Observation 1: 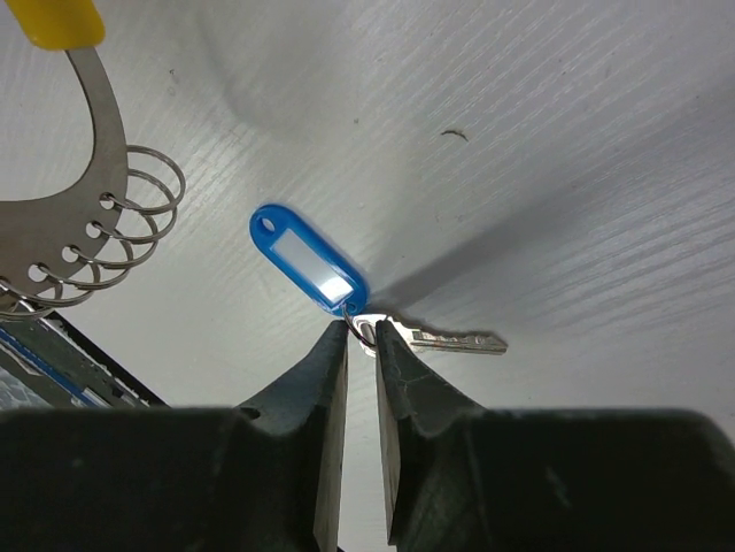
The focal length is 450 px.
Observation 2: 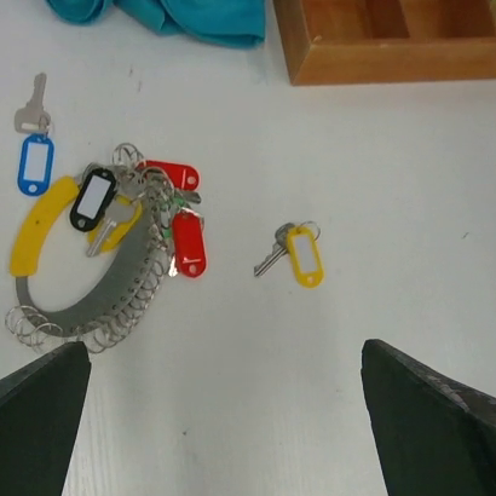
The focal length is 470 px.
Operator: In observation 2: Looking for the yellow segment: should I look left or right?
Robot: Left
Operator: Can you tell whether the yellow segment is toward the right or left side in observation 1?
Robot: Left
